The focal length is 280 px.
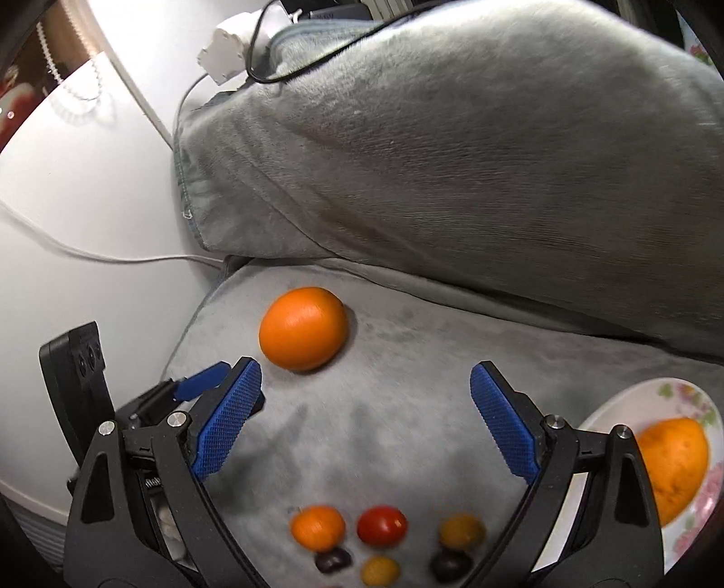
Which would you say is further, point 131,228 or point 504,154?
point 131,228

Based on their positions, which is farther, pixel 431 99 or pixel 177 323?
pixel 177 323

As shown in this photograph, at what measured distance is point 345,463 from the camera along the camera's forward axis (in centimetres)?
17.3

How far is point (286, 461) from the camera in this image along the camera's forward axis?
0.612 feet

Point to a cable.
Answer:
[113, 260]

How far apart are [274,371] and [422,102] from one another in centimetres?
23.9

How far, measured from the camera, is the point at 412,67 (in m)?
0.089

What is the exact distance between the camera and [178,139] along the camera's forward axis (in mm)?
241

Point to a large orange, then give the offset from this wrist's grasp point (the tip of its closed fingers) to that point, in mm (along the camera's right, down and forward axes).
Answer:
(303, 334), offset (-45, -1, 71)

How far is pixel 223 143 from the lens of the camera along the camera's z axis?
0.686 ft

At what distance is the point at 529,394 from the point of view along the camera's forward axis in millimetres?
153

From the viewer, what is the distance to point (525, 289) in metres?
0.161

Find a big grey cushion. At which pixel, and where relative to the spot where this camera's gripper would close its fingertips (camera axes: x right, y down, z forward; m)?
[453, 136], offset (0.038, -0.101, -0.026)

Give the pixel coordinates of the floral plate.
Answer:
(693, 398)

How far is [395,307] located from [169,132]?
0.345 metres

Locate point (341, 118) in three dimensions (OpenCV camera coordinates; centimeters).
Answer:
(-1.1, -8.4, 12.2)

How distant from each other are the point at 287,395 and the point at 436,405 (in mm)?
127

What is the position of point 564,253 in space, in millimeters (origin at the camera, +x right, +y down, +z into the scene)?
(103, -16, 115)

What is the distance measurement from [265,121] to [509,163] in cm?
15.4

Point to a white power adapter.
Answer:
[224, 57]

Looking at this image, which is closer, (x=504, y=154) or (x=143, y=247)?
(x=504, y=154)

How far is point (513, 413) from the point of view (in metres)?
0.073
